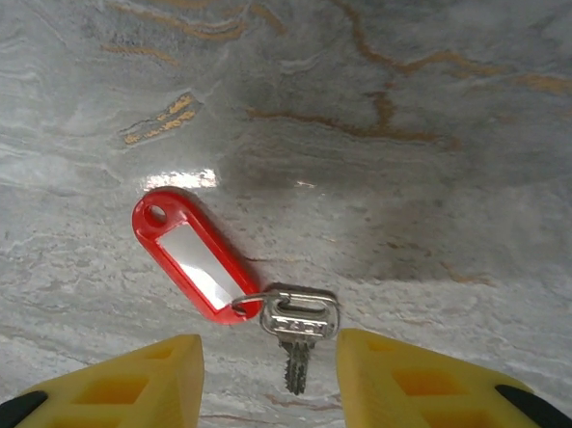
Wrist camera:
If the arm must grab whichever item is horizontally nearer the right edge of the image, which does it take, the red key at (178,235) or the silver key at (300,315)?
the silver key

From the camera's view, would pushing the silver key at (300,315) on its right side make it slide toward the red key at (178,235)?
yes

